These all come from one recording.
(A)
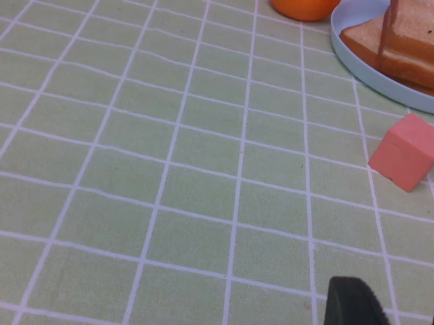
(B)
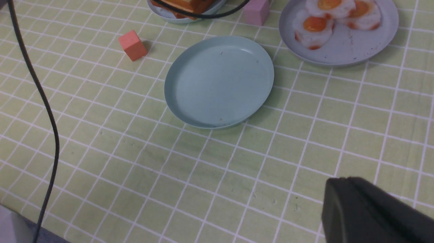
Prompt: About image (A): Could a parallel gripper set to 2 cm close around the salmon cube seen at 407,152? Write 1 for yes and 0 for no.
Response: 0

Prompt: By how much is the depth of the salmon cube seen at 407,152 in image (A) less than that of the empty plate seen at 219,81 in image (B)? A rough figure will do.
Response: 22 cm

